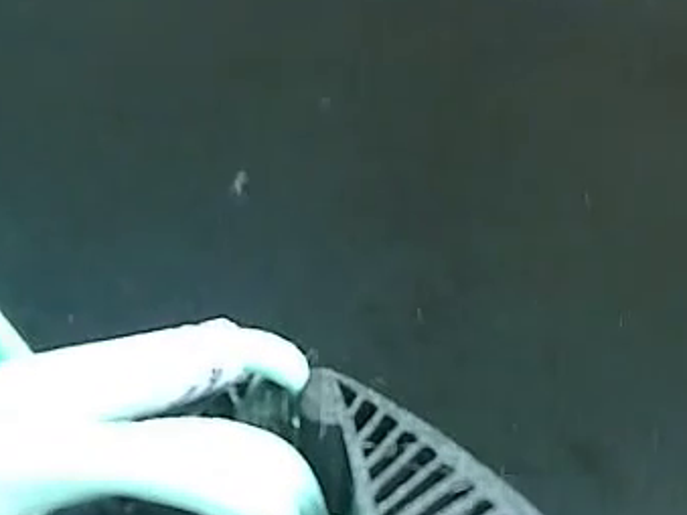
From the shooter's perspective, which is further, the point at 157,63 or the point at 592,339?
the point at 157,63

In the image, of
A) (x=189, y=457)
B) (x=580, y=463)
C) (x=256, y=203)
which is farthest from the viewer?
(x=256, y=203)

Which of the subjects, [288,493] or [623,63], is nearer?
[288,493]

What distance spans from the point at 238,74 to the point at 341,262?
117 mm

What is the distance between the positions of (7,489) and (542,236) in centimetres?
24.4

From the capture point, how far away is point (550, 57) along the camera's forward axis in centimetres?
37.7

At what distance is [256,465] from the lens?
108 mm

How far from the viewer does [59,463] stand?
3.99 inches

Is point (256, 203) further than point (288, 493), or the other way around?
point (256, 203)

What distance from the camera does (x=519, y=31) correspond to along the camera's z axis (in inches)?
15.34

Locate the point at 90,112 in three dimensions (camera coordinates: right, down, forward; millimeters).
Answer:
(-105, -60, 381)

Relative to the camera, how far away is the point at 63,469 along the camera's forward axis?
10.1 cm

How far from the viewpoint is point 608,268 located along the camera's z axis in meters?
0.306

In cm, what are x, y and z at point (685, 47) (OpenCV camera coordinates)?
(14.0, -8.6, 37.2)

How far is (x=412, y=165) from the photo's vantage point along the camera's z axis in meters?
0.346

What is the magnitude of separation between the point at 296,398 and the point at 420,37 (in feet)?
0.946

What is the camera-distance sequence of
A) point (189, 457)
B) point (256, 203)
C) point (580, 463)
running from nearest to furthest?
point (189, 457), point (580, 463), point (256, 203)

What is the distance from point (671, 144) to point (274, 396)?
0.833 feet

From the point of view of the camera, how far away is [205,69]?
1.291 ft

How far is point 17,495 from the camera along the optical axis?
0.330 feet

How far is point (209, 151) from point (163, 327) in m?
0.086

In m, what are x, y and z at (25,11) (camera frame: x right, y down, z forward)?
(-0.148, -0.115, 0.430)

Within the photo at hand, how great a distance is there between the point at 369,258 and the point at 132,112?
0.129 meters
